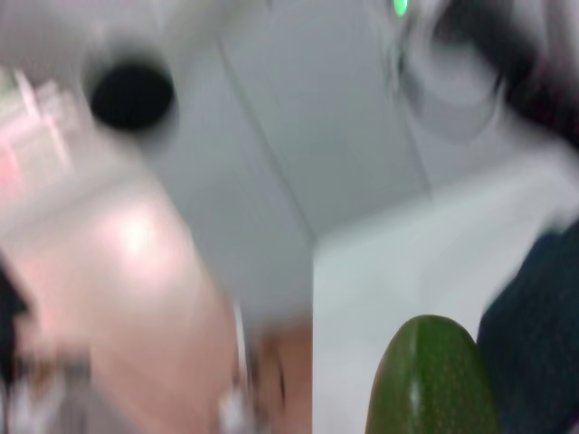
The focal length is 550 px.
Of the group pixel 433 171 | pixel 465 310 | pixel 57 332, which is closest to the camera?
pixel 465 310

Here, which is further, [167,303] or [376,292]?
[167,303]

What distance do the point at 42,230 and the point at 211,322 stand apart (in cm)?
50.9

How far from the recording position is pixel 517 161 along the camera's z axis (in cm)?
66.5

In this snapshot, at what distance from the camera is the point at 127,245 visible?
4.830 ft

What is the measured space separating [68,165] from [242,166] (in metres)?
0.60

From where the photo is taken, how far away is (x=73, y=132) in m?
1.36

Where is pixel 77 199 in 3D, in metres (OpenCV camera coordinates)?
(-0.568, -0.050, 1.434)

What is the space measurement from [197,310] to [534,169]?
1034mm

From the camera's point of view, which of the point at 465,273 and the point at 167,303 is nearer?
the point at 465,273

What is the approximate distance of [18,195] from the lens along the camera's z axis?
143.3cm

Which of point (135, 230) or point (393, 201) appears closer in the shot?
point (393, 201)

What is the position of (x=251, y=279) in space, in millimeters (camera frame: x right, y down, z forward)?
(-94, 129, 1150)

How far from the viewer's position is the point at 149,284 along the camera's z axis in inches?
57.91

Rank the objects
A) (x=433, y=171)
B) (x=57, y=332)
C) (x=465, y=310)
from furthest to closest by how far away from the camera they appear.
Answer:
1. (x=57, y=332)
2. (x=433, y=171)
3. (x=465, y=310)

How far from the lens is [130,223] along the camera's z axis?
1471mm

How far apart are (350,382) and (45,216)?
3.933ft

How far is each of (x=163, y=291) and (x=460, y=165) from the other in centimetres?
91.9

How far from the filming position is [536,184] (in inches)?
24.41

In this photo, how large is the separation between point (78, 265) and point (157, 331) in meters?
0.28

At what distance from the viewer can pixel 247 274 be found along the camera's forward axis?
44.99 inches

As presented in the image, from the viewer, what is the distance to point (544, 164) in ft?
2.10

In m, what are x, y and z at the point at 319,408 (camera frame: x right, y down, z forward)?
(0.022, 0.170, 0.494)
